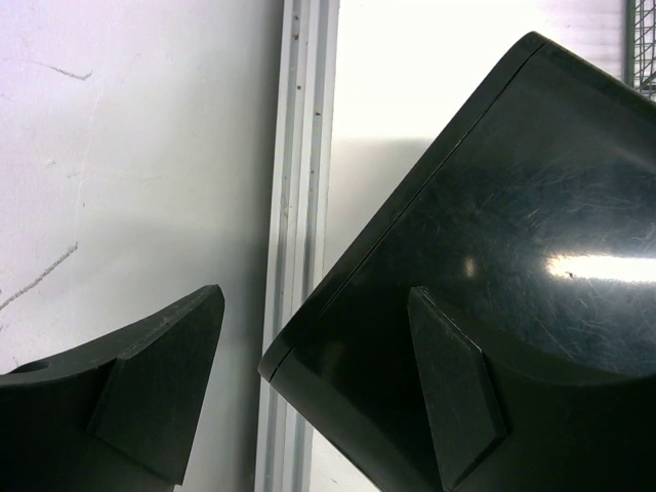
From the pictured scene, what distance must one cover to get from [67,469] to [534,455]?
7.7 centimetres

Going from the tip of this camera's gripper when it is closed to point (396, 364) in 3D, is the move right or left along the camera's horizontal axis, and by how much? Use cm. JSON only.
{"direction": "right", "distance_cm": 3.0}

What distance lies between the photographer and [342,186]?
13.84 inches

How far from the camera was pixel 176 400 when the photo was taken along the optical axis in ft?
0.349

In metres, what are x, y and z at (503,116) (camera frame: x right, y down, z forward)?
(0.063, -0.049, 0.145)

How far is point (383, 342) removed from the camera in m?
0.151

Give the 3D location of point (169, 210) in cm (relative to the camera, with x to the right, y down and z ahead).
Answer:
(-13.8, -3.5, 34.1)

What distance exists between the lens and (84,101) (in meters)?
0.257

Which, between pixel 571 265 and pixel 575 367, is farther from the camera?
pixel 571 265

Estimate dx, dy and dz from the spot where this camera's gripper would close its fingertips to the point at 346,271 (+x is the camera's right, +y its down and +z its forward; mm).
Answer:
(12, -9, 6)

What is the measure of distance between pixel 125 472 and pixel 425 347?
8.7cm

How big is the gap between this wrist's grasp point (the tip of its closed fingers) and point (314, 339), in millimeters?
19

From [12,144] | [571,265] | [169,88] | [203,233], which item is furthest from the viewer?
[203,233]

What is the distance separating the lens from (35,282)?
0.754 feet

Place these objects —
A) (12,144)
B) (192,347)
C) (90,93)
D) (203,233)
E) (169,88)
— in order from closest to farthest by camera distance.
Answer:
(192,347) → (12,144) → (90,93) → (169,88) → (203,233)

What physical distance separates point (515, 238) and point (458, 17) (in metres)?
0.273

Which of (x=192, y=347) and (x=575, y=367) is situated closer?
(x=575, y=367)

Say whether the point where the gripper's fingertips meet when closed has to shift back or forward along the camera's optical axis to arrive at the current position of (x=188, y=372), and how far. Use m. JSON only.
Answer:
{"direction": "back", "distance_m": 0.035}

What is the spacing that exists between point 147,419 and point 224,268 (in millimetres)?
338

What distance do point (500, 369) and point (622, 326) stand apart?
0.301 ft

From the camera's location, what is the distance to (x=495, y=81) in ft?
0.482

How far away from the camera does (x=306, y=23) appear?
0.407m

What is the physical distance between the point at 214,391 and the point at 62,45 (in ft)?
1.066

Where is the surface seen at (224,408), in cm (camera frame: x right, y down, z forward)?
(-11.3, 16.7, 42.6)

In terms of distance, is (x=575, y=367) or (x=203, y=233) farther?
(x=203, y=233)

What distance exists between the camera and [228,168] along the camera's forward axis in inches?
16.53

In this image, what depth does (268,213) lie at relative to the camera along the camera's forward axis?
0.489m
